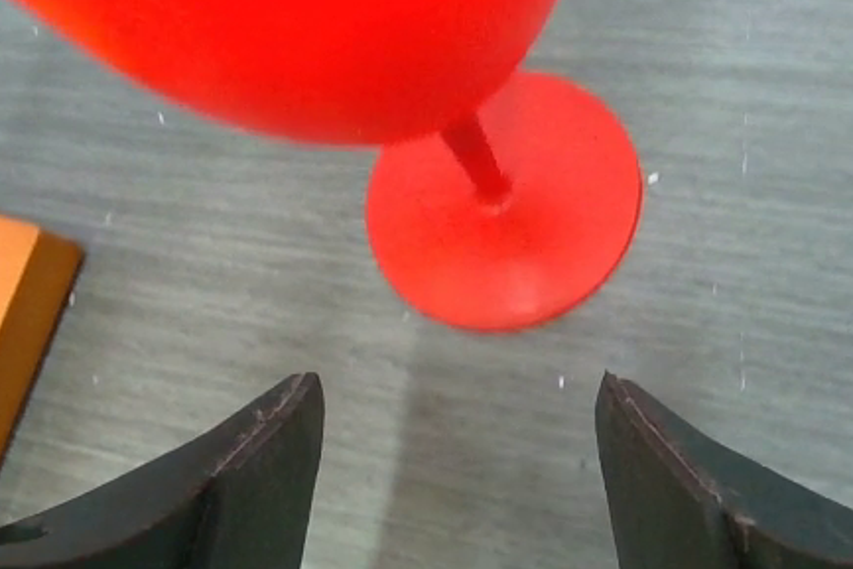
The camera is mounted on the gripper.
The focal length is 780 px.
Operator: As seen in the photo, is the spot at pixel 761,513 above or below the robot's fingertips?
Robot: below
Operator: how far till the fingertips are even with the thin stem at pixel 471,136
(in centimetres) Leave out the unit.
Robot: 5.5
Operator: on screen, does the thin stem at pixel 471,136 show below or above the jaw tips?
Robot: above
